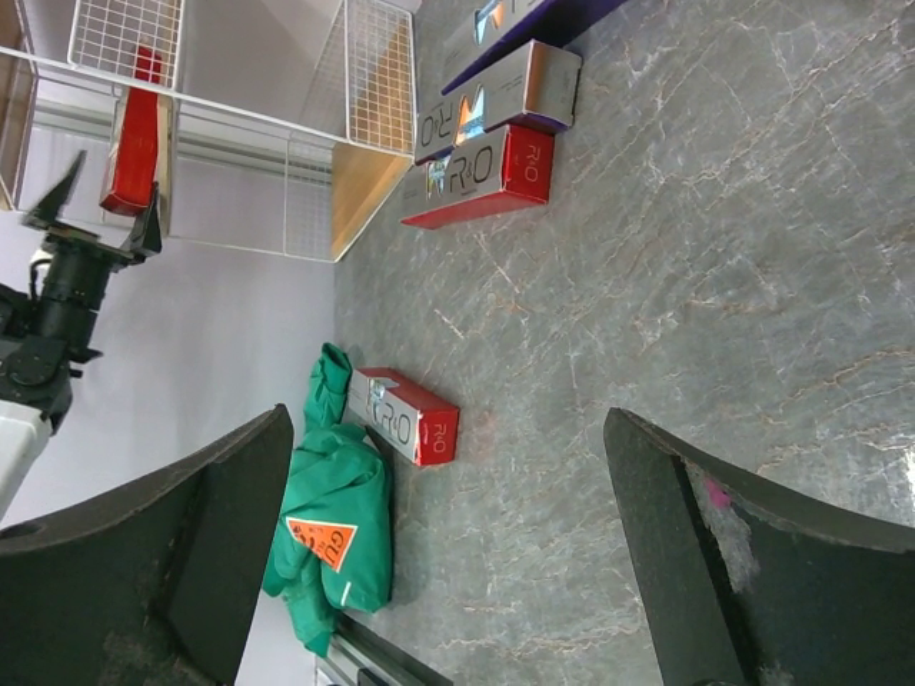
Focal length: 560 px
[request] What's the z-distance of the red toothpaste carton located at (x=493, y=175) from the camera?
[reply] Somewhere near 389 millimeters.
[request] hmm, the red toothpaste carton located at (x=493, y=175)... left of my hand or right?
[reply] Right, as far as I can tell.
